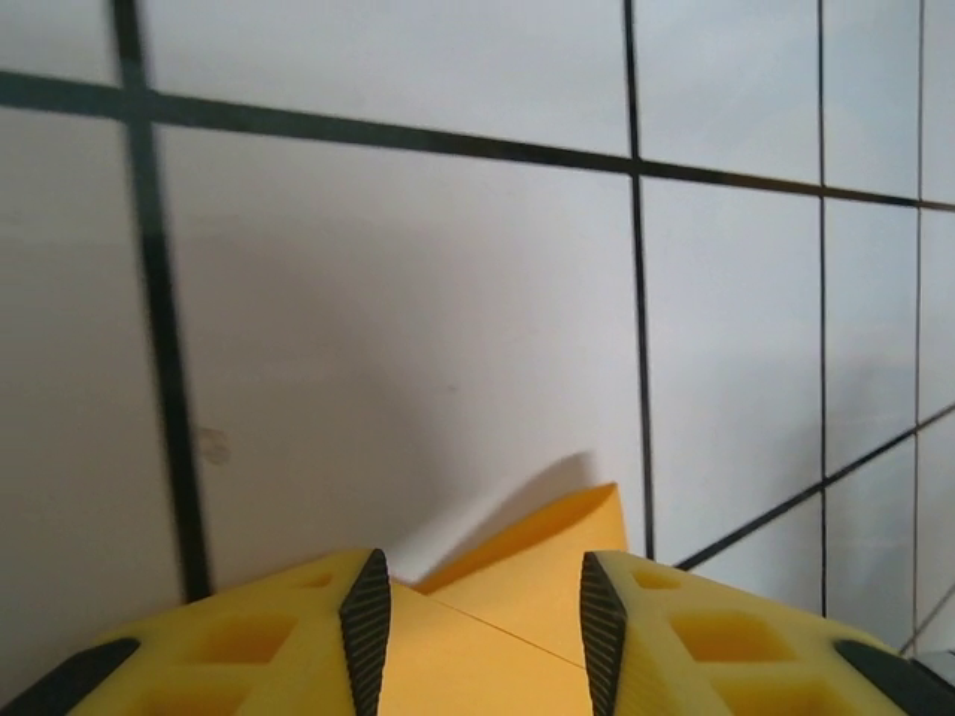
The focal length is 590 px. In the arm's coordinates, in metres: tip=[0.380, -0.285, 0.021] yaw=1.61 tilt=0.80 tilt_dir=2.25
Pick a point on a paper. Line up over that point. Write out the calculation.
Paper: pixel (523, 604)
Going straight down, the gripper lands at: (435, 554)
Gap right in the picture ≈ 0.019 m
Gap up in the picture ≈ -0.014 m
Picture right, in the arm's axes = (cos(yaw), sin(yaw)) = (cos(1.61), sin(1.61)) = (-0.039, 0.999)
Picture up, in the arm's axes = (-sin(yaw), cos(yaw)) = (-0.999, -0.039)
Move = gap right * picture right + gap up * picture up = 0.019 * (-0.039, 0.999) + (-0.014) * (-0.999, -0.039) = (0.013, 0.020) m
New position = tip + move = (0.380, -0.285) + (0.013, 0.020) = (0.393, -0.265) m
Distance to move = sqrt(0.013^2 + 0.020^2) = 0.024 m
Lined up to begin with (within 0.02 m)? 0.024 >= 0.02, so no
